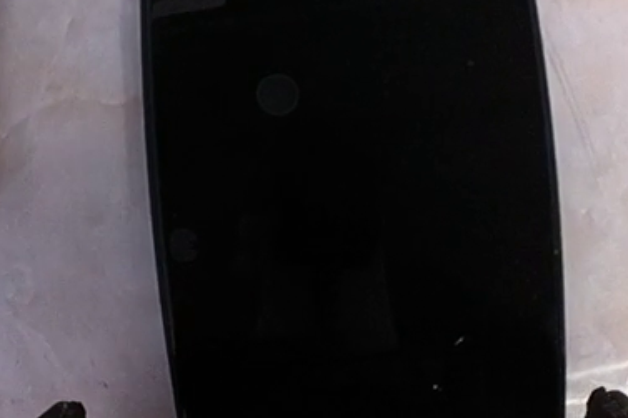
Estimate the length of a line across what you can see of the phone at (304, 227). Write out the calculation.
Real span ≈ 7.2 cm
Edges: (156, 237), (557, 211)
Apparent span = √((557 - 156)² + (237 - 211)²) = 402 px
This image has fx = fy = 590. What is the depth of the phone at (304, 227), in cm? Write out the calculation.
Distance from the camera = focal length × real span / apparent span = 590 × 7.2 / 402 = 10.6 cm
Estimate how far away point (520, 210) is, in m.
0.102
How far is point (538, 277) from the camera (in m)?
0.101
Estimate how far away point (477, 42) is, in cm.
10.3
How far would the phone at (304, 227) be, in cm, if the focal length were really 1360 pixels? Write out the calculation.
Distance from the camera = focal length × real span / apparent span = 1360 × 7.2 / 402 = 24.4 cm
